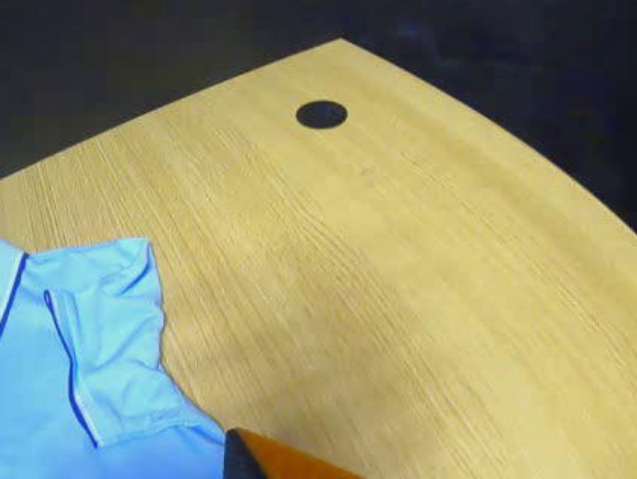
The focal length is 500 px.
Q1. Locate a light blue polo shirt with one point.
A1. x=55, y=467

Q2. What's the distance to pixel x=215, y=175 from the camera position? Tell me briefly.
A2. Close to 44.4 cm.

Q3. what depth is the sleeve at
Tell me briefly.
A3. The sleeve sits about 30.3 cm away.

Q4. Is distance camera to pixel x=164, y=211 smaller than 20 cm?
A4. No.

